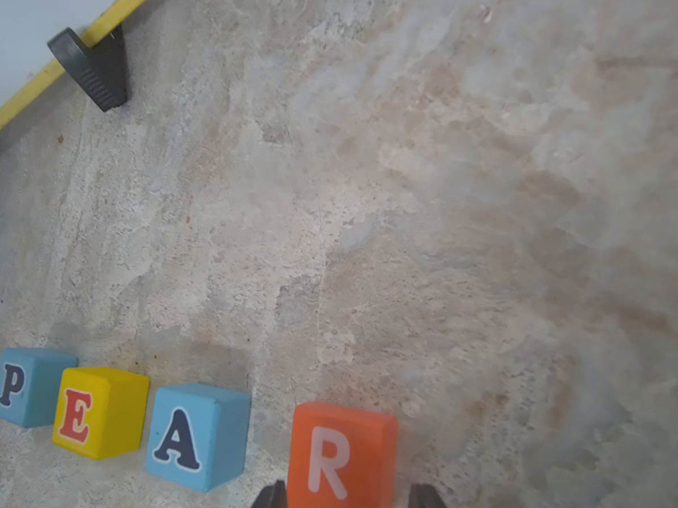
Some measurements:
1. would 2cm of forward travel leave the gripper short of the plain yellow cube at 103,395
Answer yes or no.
yes
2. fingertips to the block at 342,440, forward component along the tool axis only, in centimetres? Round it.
Something like 2cm.
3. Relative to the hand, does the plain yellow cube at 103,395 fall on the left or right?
I'd say left.
